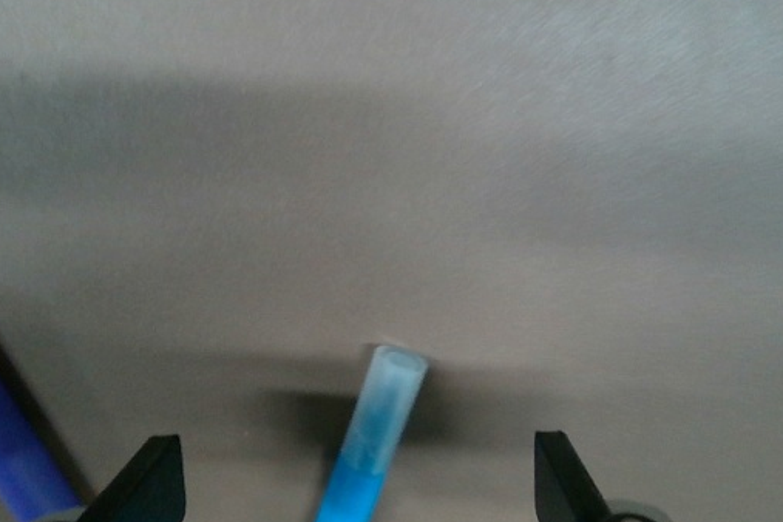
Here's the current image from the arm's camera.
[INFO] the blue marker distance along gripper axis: 0.006m
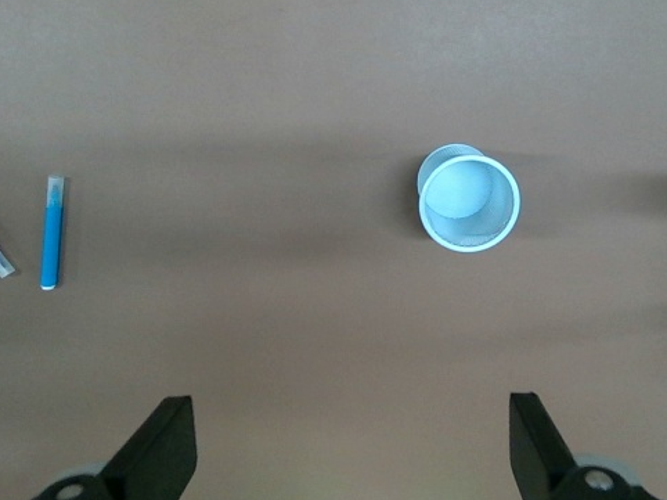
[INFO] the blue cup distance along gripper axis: 0.414m
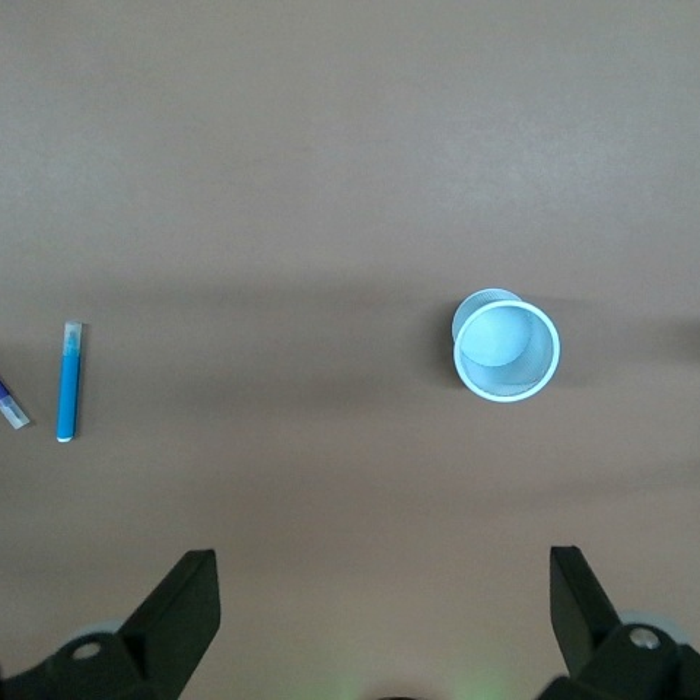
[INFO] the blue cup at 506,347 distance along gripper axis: 0.417m
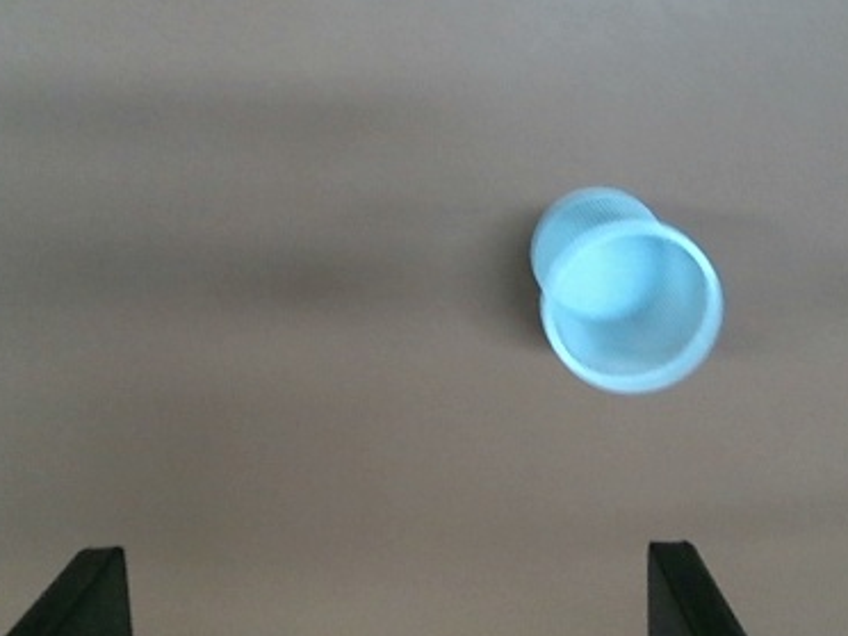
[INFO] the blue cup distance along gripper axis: 0.381m
